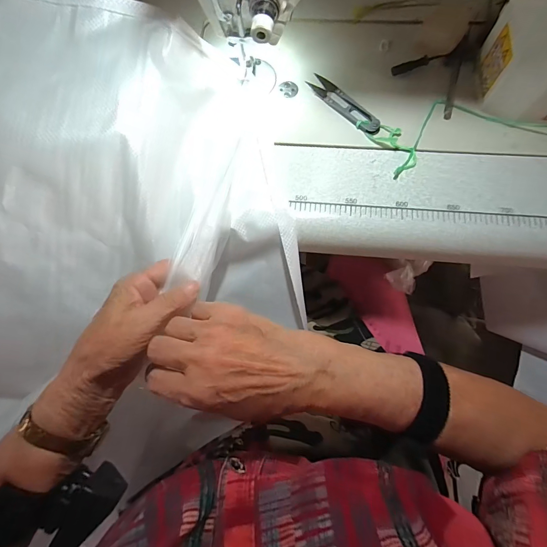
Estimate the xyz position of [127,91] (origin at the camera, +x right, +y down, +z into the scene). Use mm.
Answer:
(-124, -156, 280)

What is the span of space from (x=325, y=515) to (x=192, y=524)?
0.289ft

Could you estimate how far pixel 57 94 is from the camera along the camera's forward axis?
10.80 inches

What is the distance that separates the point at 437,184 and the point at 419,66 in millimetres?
141

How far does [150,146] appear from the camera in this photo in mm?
294

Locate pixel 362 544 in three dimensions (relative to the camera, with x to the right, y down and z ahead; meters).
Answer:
(0.056, 0.167, 0.226)

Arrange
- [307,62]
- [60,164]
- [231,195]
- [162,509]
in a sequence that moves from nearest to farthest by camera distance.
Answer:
[162,509] → [60,164] → [231,195] → [307,62]

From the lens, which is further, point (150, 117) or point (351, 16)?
point (351, 16)

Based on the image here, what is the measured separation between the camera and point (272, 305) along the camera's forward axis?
1.227ft

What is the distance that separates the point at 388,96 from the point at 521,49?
119 mm

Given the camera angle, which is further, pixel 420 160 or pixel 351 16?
pixel 351 16

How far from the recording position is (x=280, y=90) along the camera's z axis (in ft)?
1.214

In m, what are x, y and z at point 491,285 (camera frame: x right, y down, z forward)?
(0.298, 0.014, 0.465)

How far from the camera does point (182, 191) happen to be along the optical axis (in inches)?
12.78

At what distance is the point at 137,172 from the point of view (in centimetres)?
29.2

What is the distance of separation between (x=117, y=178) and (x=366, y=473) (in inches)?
12.16

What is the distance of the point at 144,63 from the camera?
282mm

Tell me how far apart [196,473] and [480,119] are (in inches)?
16.69

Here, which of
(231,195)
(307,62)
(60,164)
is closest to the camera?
(60,164)

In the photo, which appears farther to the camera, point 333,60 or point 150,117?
point 333,60

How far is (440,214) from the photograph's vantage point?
1.073 ft

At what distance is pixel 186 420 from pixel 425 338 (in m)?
0.676

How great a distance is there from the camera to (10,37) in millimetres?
273
